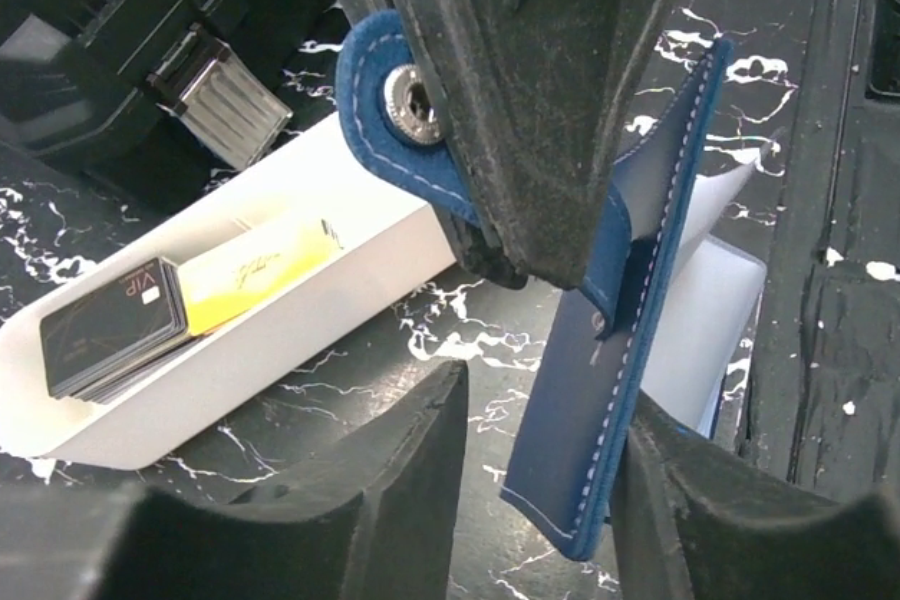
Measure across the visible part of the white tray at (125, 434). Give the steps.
Actual span ≈ 12.1 cm
Opposite edges: (155, 229), (256, 391)
Span in the image = √((256 - 155)² + (391 - 229)²) = 191 px
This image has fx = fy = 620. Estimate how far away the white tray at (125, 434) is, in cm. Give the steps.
Depth = focal length · actual span / span in the image = 620 · 12.1 / 191 = 39.3 cm
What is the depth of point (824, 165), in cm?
41.6
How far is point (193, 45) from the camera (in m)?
0.426
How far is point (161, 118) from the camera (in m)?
0.432
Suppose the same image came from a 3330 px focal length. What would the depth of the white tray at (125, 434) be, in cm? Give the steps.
Depth = focal length · actual span / span in the image = 3330 · 12.1 / 191 = 211.0 cm
